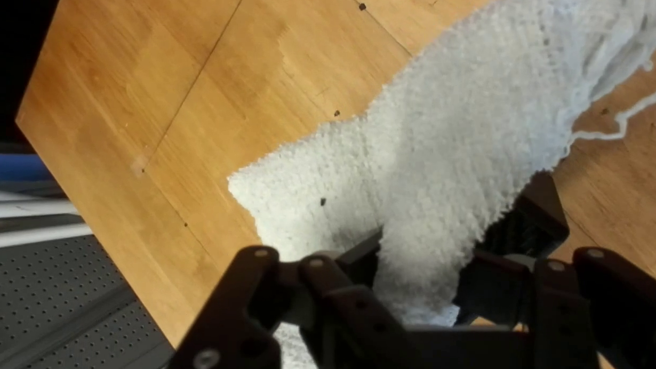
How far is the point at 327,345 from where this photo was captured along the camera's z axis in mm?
100

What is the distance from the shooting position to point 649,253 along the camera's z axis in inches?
10.05

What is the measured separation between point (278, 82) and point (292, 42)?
0.038 m

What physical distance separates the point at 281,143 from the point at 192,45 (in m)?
0.143

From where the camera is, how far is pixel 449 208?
129mm

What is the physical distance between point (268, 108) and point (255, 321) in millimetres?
304

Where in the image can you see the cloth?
[457,113]

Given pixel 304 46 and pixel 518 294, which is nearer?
pixel 518 294

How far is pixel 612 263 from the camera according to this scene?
114mm

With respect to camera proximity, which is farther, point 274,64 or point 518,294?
point 274,64

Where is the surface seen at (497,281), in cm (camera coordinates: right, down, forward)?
(4.5, 2.6, 10.4)

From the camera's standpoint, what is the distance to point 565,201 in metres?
0.275

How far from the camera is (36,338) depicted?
0.917 meters

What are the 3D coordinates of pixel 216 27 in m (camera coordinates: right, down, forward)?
(-0.110, -0.155, 0.387)

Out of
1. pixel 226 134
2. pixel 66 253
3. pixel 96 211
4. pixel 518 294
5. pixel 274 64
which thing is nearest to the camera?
pixel 518 294

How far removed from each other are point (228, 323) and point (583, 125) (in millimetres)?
270

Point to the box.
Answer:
[546, 215]

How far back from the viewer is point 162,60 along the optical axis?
1.408ft

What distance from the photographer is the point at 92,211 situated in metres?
0.541
